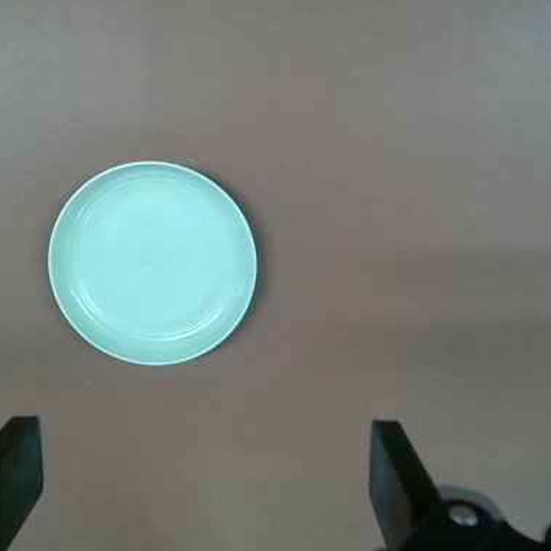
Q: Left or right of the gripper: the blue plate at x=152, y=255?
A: left
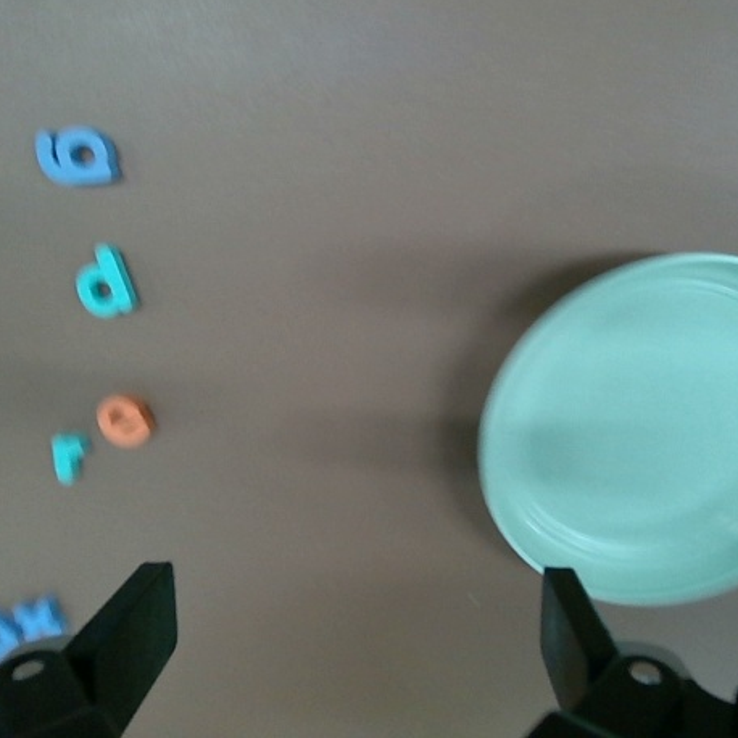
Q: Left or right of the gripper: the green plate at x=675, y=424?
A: right
